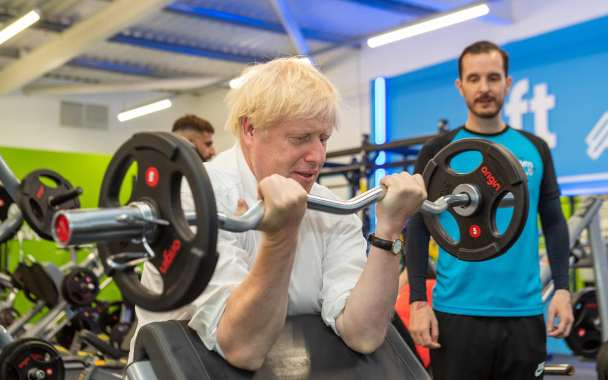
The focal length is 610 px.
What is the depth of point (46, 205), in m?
2.326
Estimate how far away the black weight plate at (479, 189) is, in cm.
144.2
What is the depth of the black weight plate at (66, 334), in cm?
610.5
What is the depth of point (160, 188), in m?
0.951
